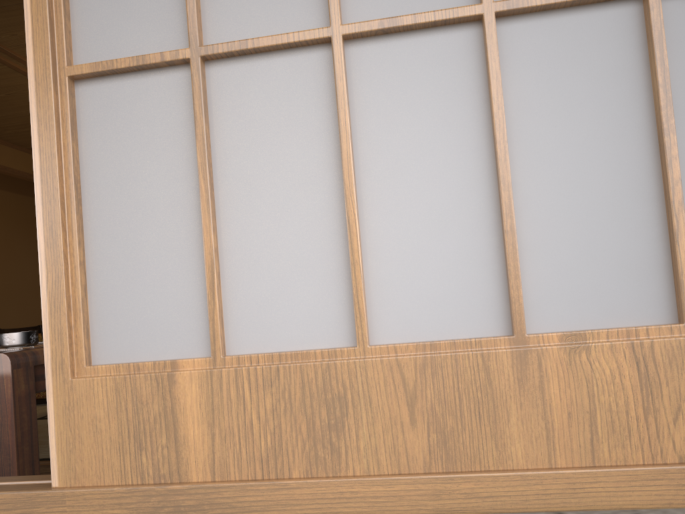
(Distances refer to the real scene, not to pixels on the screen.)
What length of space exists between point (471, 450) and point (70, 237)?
1.35 feet

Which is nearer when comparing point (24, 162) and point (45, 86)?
point (45, 86)

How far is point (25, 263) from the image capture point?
7.62m

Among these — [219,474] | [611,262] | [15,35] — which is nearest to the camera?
[219,474]

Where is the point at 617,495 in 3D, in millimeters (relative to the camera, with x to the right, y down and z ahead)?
(216, 178, 465)

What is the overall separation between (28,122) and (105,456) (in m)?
6.13

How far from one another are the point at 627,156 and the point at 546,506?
3373 mm

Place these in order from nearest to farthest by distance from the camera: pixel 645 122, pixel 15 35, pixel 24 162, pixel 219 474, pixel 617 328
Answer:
1. pixel 617 328
2. pixel 219 474
3. pixel 645 122
4. pixel 15 35
5. pixel 24 162

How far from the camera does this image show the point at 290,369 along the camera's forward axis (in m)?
0.51

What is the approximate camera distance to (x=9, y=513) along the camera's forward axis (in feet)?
1.78

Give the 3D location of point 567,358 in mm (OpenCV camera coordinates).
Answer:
(183, 73, 481)

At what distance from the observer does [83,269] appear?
0.57m

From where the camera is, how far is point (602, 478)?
468 mm

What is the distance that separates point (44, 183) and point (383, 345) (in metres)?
0.35

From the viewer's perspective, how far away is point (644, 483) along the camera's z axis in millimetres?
463

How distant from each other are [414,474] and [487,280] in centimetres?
328

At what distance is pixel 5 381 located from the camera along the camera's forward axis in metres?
1.25

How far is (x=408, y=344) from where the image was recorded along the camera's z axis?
1.67ft

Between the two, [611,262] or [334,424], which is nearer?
[334,424]

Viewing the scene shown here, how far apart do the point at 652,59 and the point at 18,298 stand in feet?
26.9

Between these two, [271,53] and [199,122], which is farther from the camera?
[271,53]

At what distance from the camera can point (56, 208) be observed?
1.82 ft

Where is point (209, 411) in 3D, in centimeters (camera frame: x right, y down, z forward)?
(-12, 13, 52)
